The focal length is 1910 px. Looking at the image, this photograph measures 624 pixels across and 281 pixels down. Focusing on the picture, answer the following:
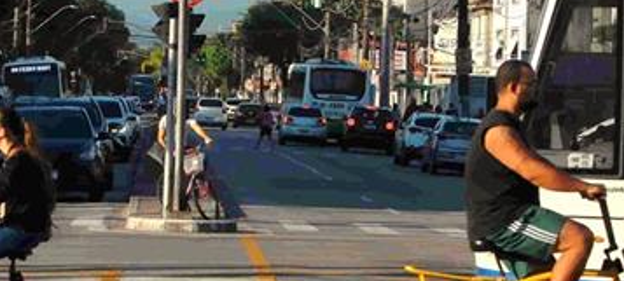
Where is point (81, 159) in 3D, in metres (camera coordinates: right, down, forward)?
(-3.88, 0.32, 31.98)

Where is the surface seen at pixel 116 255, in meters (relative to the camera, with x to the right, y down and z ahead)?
(-2.07, 1.22, 20.09)

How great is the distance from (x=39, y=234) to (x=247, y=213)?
18181mm

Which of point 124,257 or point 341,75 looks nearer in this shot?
point 124,257

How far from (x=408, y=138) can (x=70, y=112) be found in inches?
858

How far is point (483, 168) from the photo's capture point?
10.1 m

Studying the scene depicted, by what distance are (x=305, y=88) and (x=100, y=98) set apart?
18.7 metres

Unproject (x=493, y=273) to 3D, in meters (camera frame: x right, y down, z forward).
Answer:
(1.46, 1.07, 15.36)

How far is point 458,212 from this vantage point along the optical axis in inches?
1291

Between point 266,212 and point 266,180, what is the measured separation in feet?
35.2

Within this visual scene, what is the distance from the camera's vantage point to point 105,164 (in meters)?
33.7

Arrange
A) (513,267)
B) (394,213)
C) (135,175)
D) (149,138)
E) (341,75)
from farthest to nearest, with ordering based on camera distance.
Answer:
(341,75) > (149,138) > (135,175) > (394,213) > (513,267)

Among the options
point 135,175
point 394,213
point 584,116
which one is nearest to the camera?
point 584,116

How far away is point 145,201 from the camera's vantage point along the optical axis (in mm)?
30724

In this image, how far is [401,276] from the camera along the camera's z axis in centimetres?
1892

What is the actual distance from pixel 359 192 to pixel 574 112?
22.9 meters

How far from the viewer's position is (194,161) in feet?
86.6

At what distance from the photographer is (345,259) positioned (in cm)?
2091

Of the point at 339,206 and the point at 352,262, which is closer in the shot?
the point at 352,262

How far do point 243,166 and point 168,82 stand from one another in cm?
2112

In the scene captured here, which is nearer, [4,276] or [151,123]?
[4,276]

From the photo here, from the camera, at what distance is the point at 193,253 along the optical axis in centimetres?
2071

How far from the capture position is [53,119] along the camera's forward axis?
3314 centimetres
